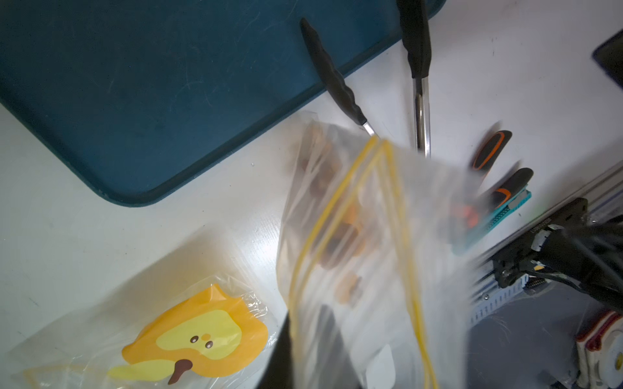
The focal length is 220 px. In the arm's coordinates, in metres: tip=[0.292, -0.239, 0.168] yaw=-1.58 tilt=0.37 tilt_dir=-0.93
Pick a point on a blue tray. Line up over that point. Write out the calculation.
Blue tray: pixel (143, 87)
Where the gripper would land: (269, 209)
Gap right in the image ≈ -0.096 m
Gap up in the image ≈ 0.108 m
Image right, in the arm's axes = (cos(yaw), sin(yaw)) = (cos(-1.58), sin(-1.58)) = (-0.009, -1.000)
Image up, in the arm's axes = (-sin(yaw), cos(yaw)) = (1.000, -0.009)
Move = gap right × image right + gap up × image up = -0.096 × (-0.009, -1.000) + 0.108 × (1.000, -0.009) = (0.109, 0.095) m
New position = tip + move = (0.292, -0.239) + (0.109, 0.095) = (0.401, -0.144) m
Distance to move = √(0.109² + 0.095²) = 0.145 m
Lined up before moving (within 0.02 m)? 0.145 ≥ 0.02, so no
